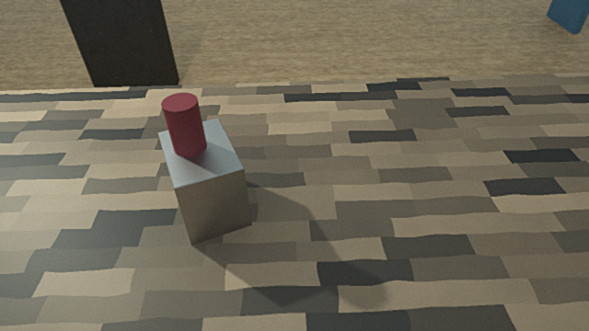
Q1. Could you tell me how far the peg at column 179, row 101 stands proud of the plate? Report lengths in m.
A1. 0.034

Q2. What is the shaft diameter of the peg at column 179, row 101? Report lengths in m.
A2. 0.021

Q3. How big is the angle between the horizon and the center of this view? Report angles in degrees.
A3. 41

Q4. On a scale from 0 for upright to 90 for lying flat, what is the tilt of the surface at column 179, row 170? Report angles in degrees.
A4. 90

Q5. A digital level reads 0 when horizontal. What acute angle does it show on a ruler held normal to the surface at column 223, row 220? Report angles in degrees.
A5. 0

